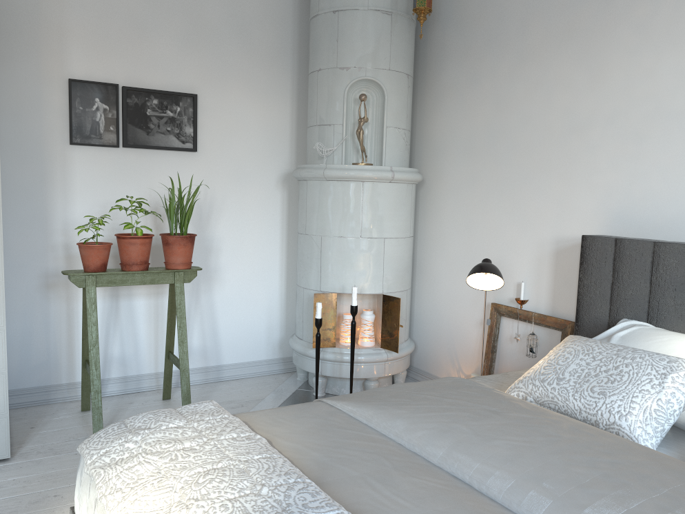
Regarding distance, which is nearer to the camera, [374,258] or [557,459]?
[557,459]

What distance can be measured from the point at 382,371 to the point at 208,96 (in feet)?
6.26

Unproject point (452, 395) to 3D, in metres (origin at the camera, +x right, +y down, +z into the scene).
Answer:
(0.33, 0.42, 1.85)

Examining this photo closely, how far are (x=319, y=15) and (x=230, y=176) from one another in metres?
1.07

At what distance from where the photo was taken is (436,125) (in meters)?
3.70

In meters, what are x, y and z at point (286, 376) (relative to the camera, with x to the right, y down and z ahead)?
(-0.36, 0.77, 3.95)

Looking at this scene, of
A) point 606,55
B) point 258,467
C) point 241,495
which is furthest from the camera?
point 606,55

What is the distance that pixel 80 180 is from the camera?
3.33 metres

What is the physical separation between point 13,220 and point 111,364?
0.95m

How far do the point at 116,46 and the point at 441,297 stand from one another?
7.64 feet

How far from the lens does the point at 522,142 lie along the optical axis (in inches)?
123

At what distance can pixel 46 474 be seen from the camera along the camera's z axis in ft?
8.23

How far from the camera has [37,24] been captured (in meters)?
3.16

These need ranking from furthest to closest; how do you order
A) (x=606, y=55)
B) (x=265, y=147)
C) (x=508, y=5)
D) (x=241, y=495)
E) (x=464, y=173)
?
(x=265, y=147), (x=464, y=173), (x=508, y=5), (x=606, y=55), (x=241, y=495)

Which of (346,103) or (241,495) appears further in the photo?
(346,103)

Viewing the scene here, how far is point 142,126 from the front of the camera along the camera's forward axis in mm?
3451

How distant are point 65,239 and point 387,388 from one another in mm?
2175

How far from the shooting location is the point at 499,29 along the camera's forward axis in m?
3.24

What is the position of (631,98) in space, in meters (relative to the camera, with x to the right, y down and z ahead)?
(1.22, -0.67, 2.59)

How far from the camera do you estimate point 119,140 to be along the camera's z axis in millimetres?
3413

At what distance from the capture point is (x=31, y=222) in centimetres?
324

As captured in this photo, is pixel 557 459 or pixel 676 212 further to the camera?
pixel 676 212

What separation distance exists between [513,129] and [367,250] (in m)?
1.00
